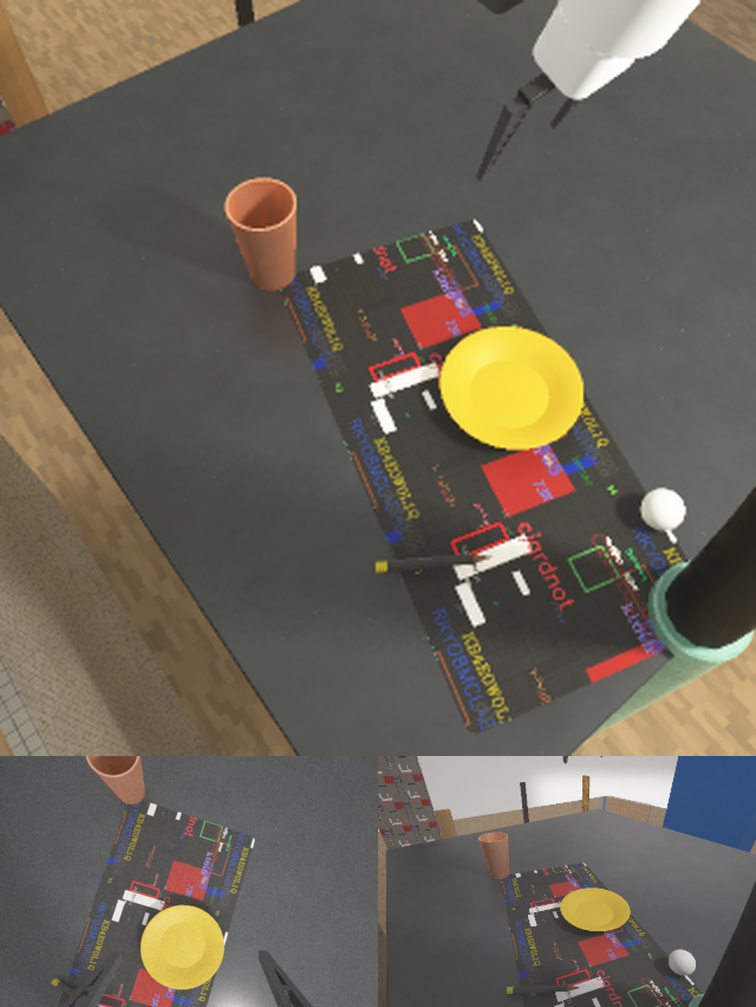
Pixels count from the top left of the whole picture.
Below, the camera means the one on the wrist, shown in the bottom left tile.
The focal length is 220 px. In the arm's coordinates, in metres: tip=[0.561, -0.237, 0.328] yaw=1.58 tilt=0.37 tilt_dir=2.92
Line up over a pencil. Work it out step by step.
Pencil: at (70, 991)
Spot straight below the gripper: (184, 915)
Offset right in the picture ≈ -0.203 m
Offset up in the picture ≈ -0.130 m
Picture right, in the arm's axes = (cos(yaw), sin(yaw)) = (cos(1.58), sin(1.58)) = (-0.009, 1.000)
Picture up, in the arm's axes = (-sin(yaw), cos(yaw)) = (-1.000, -0.009)
Move = offset right × picture right + offset up × picture up = -0.203 × (-0.009, 1.000) + (-0.130) × (-1.000, -0.009) = (0.132, -0.202) m
Target = tip + move = (0.561, -0.237) + (0.132, -0.202) = (0.693, -0.439) m
Length of the move = √(0.132² + (-0.202)²) = 0.241 m
Lined up before the move (within 0.02 m)? 0.241 ≥ 0.02, so no
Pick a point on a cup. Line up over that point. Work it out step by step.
Cup: at (117, 759)
Spot straight below the gripper: (184, 915)
Offset right in the picture ≈ -0.113 m
Offset up in the picture ≈ 0.270 m
Picture right, in the arm's axes = (cos(yaw), sin(yaw)) = (cos(1.58), sin(1.58)) = (-0.009, 1.000)
Picture up, in the arm's axes = (-sin(yaw), cos(yaw)) = (-1.000, -0.009)
Move = offset right × picture right + offset up × picture up = -0.113 × (-0.009, 1.000) + 0.270 × (-1.000, -0.009) = (-0.269, -0.115) m
Target = tip + move = (0.561, -0.237) + (-0.269, -0.115) = (0.292, -0.352) m
Length of the move = √((-0.269)² + (-0.115)²) = 0.293 m
Lined up before the move (within 0.02 m)? 0.293 ≥ 0.02, so no
